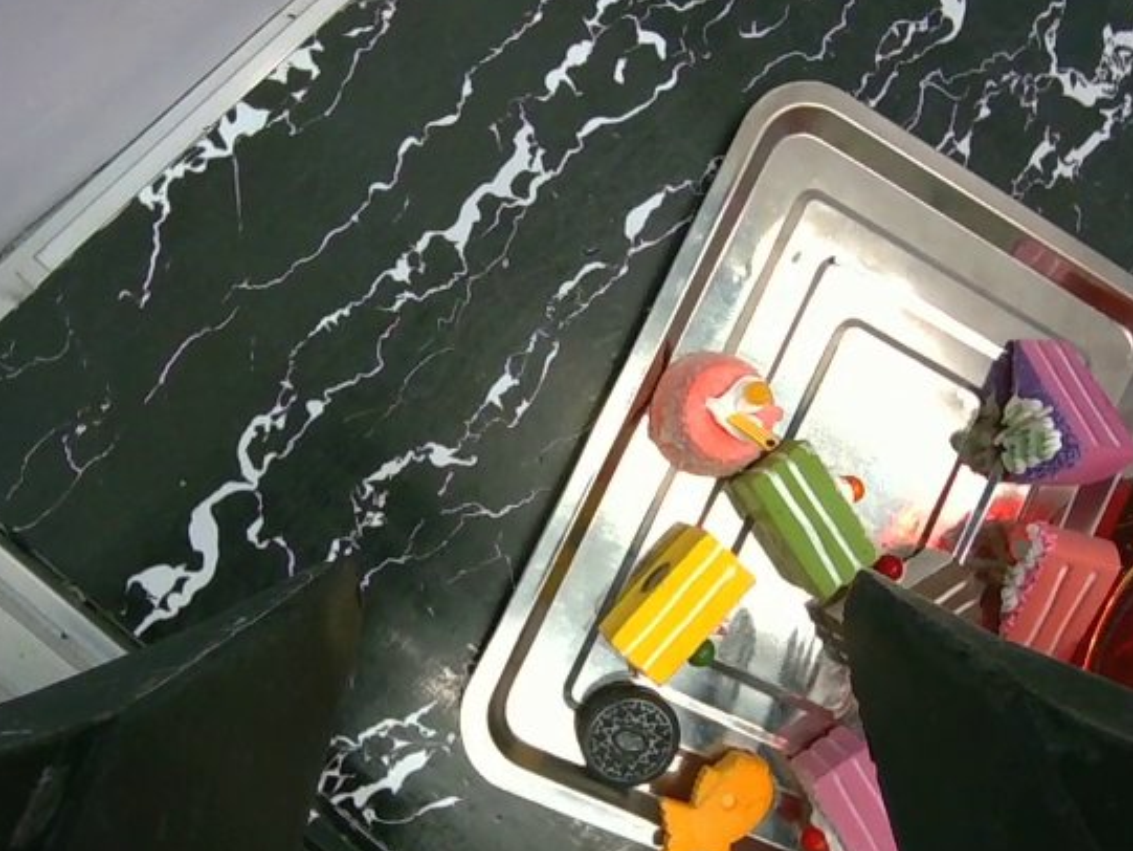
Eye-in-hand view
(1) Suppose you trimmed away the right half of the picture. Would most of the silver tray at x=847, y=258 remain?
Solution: no
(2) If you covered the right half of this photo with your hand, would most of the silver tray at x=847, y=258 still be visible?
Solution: no
